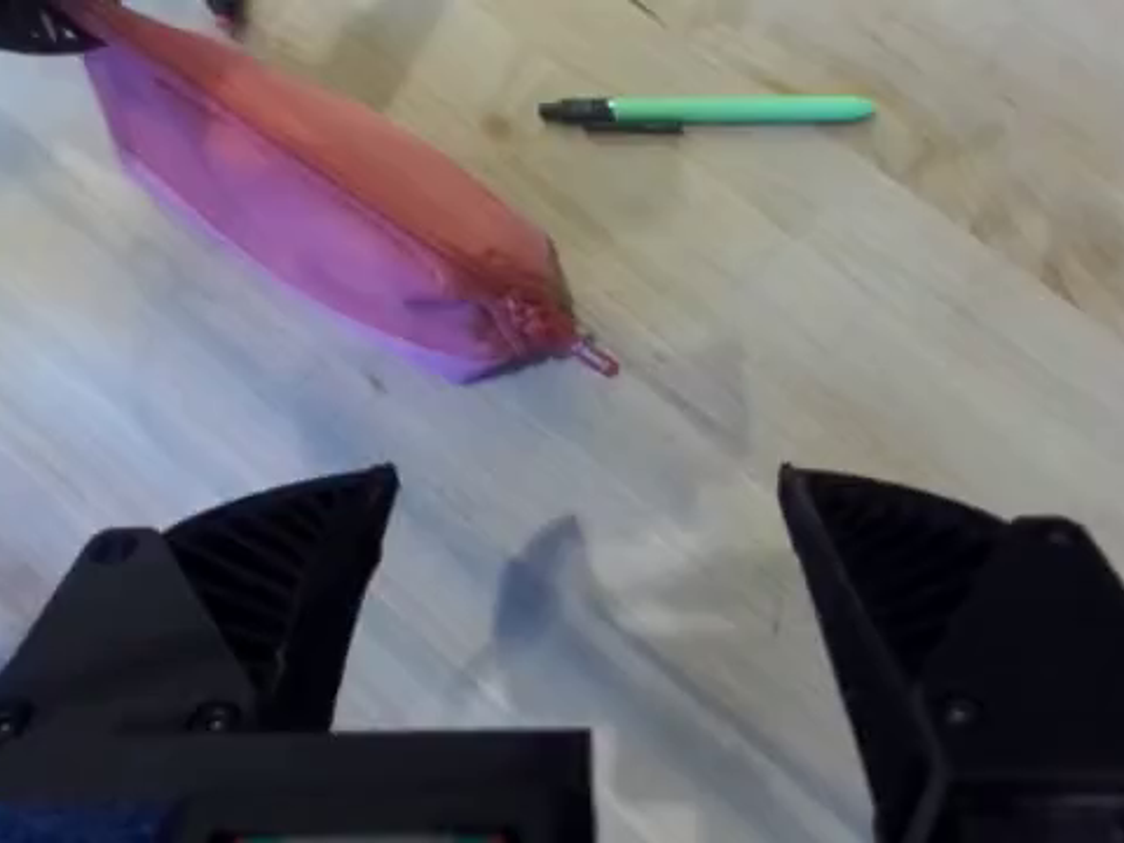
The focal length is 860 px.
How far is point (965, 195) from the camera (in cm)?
36.8
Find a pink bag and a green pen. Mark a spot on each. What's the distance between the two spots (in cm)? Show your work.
Pink bag: pixel (366, 221), depth ≈ 31.0 cm
Green pen: pixel (595, 113), depth ≈ 38.2 cm
Gap across the image ≈ 10.6 cm
Depth gap = 38.2 − 31.0 = 7.2 cm
Total distance = √(gap across the image² + depth gap²) = √(10.6² + 7.2²) = 12.8 cm
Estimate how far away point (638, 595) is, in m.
0.366
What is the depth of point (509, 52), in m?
0.399
